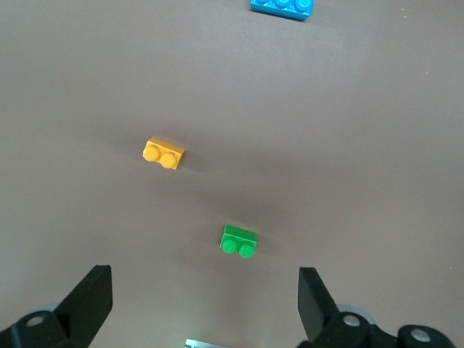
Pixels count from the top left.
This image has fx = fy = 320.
Question: What's the end-to-end length of the green brick @ (239, 240) in metres?
Answer: Around 0.065 meters.

Question: What's the end-to-end length of the yellow block @ (159, 151) in metres?
Answer: Around 0.062 meters.

Question: What's the depth of the green brick @ (239, 240) in this frame in metres?
Answer: Around 0.580 meters.

Question: Work out how far the blue brick @ (279, 1) is from the green brick @ (239, 240). I need it in metres.
Answer: Around 0.406 meters.

